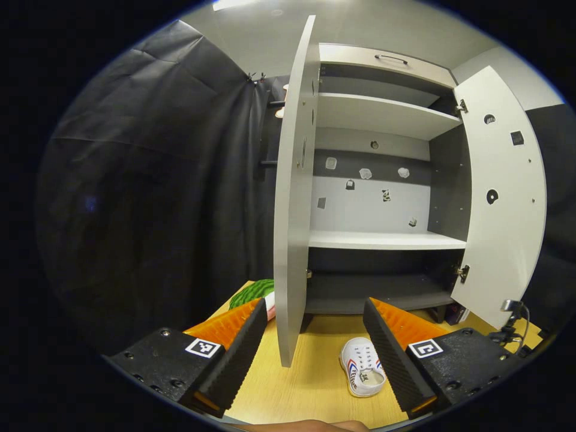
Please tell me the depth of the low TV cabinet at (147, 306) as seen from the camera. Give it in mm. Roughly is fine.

Not in view.

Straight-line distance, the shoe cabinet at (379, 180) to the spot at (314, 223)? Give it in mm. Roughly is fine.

Around 302 mm.

